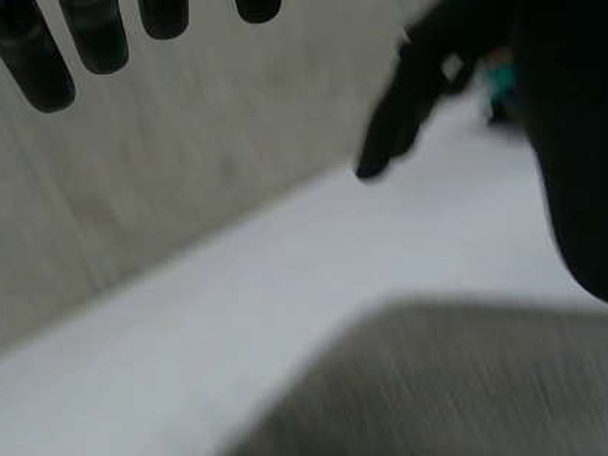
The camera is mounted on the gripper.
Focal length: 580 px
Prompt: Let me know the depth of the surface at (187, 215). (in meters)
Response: roughly 0.735 m

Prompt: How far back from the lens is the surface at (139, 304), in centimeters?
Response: roughly 60.1 cm

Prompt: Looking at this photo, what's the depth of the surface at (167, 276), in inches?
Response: roughly 26.0 in

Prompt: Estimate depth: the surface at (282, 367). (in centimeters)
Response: roughly 36.6 cm

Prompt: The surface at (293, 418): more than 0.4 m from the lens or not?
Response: no

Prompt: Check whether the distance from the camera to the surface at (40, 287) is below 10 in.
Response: no

